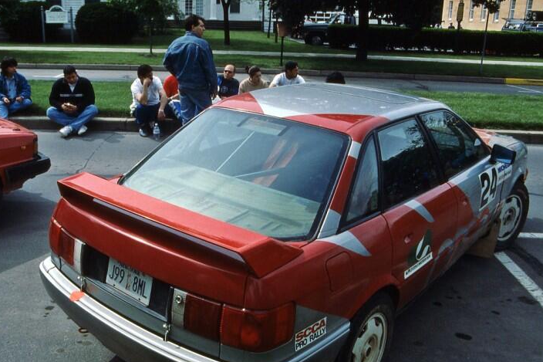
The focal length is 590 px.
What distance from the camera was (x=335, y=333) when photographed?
2.84 meters

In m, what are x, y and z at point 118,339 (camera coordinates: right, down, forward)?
(-0.76, 0.78, 2.87)

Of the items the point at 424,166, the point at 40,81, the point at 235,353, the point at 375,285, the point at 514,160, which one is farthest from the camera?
the point at 40,81

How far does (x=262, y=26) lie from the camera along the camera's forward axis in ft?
140

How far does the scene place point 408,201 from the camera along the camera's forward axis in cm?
354

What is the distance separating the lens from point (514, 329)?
4165 millimetres

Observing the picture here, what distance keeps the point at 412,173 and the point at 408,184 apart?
117 millimetres

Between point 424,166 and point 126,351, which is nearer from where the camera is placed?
point 126,351

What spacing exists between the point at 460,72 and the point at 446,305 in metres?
18.0

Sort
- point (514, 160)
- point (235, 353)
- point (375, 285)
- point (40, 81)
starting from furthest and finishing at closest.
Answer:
point (40, 81)
point (514, 160)
point (375, 285)
point (235, 353)

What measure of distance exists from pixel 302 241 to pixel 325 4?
62.5ft

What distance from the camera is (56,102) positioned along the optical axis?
9.88 m

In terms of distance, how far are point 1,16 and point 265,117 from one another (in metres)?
20.4

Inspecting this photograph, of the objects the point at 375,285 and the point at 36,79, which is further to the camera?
the point at 36,79

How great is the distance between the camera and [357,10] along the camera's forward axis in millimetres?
22104

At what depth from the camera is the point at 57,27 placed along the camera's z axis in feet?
97.2

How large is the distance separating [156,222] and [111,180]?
100 cm

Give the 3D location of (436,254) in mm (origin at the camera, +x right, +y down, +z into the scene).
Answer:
(1072, 478, 3826)

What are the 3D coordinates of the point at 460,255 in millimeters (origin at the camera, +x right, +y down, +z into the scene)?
(1429, 567, 4456)

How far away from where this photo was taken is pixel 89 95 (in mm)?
10067

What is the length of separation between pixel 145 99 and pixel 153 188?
22.6ft

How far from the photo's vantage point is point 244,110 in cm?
375

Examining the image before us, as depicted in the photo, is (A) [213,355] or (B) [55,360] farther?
(B) [55,360]
